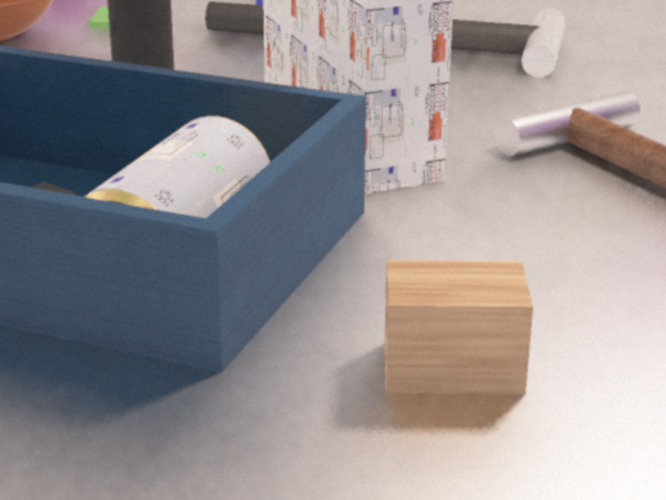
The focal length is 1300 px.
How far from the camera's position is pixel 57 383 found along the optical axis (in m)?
0.61

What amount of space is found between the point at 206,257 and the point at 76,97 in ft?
0.87

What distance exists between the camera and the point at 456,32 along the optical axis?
1.07 meters

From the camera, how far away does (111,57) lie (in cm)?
102.5

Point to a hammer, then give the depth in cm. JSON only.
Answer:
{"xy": [662, 166], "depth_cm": 81.4}

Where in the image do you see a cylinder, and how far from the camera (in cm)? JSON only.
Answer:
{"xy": [141, 23], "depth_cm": 99.6}

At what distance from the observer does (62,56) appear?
2.694 ft

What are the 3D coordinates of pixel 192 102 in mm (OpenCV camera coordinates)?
(-85, -90, 791)

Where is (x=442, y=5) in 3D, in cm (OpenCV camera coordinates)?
(6.6, -14.8, 78.2)

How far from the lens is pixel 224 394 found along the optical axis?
1.987ft

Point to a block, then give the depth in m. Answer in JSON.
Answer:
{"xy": [456, 326], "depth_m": 0.592}

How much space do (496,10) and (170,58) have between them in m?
0.34

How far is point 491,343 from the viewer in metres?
0.59

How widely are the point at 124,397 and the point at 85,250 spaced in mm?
74

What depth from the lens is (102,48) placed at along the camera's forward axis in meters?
1.08

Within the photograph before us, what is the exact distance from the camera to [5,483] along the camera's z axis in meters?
0.54
